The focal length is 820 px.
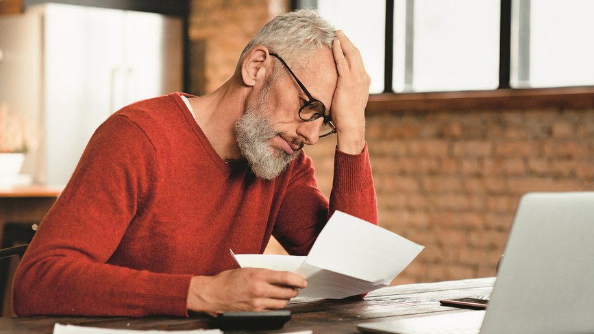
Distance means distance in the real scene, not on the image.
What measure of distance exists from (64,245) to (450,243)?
3.02m

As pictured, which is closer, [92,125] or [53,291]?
[53,291]

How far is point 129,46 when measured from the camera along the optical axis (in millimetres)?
5085

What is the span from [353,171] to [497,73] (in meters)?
2.35

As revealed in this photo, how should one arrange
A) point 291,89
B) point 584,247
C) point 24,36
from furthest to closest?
point 24,36 > point 291,89 > point 584,247

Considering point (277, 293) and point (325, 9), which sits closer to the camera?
point (277, 293)

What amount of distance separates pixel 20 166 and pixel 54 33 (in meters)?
0.86

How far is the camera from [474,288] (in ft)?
6.19

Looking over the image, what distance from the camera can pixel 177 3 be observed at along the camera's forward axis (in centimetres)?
544

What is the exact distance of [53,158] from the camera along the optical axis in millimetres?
4757

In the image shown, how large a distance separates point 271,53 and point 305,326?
665 millimetres

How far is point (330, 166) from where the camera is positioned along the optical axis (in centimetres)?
477

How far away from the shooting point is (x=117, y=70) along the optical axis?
501 cm

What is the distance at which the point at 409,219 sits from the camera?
4.38 metres

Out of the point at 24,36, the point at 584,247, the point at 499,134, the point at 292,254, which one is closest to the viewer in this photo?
the point at 584,247

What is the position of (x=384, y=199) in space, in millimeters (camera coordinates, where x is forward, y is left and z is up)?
(4492, -483, -177)

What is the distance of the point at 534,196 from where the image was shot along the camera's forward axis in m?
1.09

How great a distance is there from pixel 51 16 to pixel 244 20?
1193 mm

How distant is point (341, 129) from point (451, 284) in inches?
18.3

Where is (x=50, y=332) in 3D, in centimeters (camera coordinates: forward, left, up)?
(126, 38, -25)

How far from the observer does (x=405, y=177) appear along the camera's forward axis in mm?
4401

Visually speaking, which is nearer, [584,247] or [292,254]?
[584,247]

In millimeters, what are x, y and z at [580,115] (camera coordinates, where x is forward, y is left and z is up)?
(3694, -1288, 233)
